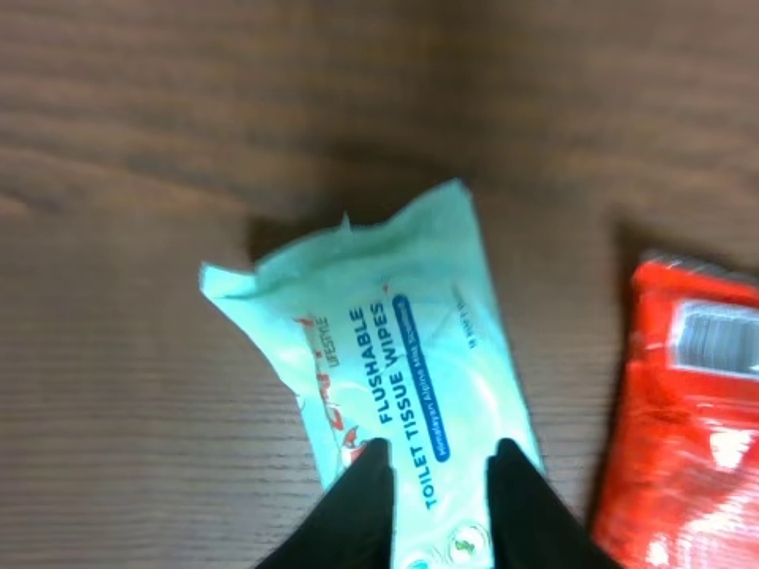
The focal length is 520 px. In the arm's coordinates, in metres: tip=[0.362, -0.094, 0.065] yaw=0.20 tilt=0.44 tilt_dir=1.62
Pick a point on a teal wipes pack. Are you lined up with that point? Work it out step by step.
Teal wipes pack: pixel (348, 326)
Where the gripper would land: (414, 380)
Error right in the picture ~ -0.020 m
Error up in the picture ~ 0.021 m
Picture right, in the arm's axes = (cos(yaw), sin(yaw)) = (cos(0.20), sin(0.20)) = (0.980, 0.199)
Picture up, in the arm's axes = (-sin(yaw), cos(yaw)) = (-0.199, 0.980)
Move = error right * picture right + error up * picture up = -0.020 * (0.980, 0.199) + 0.021 * (-0.199, 0.980) = (-0.024, 0.017) m
Goal = tip + move = (0.362, -0.094) + (-0.024, 0.017) = (0.338, -0.077) m
Length of the move = sqrt((-0.024)**2 + 0.017**2) = 0.029 m
Lined up (within 0.02 m)? 0.029 >= 0.02, so no
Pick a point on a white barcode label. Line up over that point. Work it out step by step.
White barcode label: pixel (732, 340)
Where the gripper would land: (414, 380)
Error right in the picture ~ 0.094 m
Error up in the picture ~ 0.018 m
Picture right, in the arm's axes = (cos(yaw), sin(yaw)) = (cos(0.20), sin(0.20)) = (0.980, 0.199)
Picture up, in the arm's axes = (-sin(yaw), cos(yaw)) = (-0.199, 0.980)
Move = error right * picture right + error up * picture up = 0.094 * (0.980, 0.199) + 0.018 * (-0.199, 0.980) = (0.089, 0.036) m
Goal = tip + move = (0.362, -0.094) + (0.089, 0.036) = (0.451, -0.058) m
Length of the move = sqrt(0.089**2 + 0.036**2) = 0.096 m
Lined up before moving (within 0.02 m)? 0.096 >= 0.02, so no
